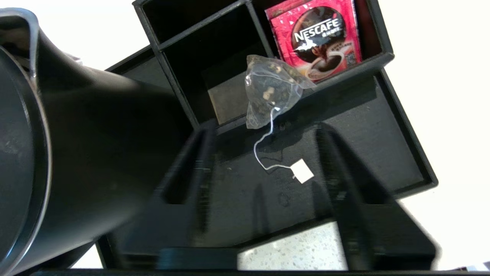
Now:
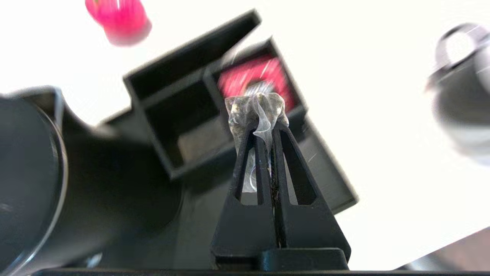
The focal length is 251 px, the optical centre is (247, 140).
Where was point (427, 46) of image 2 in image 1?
out of view
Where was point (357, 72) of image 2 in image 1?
[471, 0]
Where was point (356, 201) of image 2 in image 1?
[432, 185]
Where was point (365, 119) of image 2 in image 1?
[468, 74]
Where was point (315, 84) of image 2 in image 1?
[400, 19]
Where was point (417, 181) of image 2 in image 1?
out of view
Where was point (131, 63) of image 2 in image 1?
out of view
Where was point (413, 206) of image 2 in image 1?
out of view
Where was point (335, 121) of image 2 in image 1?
[421, 75]
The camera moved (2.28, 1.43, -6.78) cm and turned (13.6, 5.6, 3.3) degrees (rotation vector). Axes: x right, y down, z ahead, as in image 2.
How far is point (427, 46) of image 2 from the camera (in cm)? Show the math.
In image 1: out of view, so can't triangulate
Depth ≈ 33.2 cm
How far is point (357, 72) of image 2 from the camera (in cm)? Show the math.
In image 1: (471, 0)
Lens distortion: small
Corrected for the turn = (471, 0) rotated by (-13.6, -5.6, -3.3) degrees = (407, 67)
Disparity in x = 407 − 357 = 50 px
Pixels from centre = 407 − 247 = 160 px
Depth = (focal length × move right − pixels from centre × move ahead) ÷ disparity = (251 × 2.28 − 160 × (-6.78)) ÷ 50 = (572.28 − (-1084.8)) ÷ 50 = 1657.08 ÷ 50 = 33.1 cm
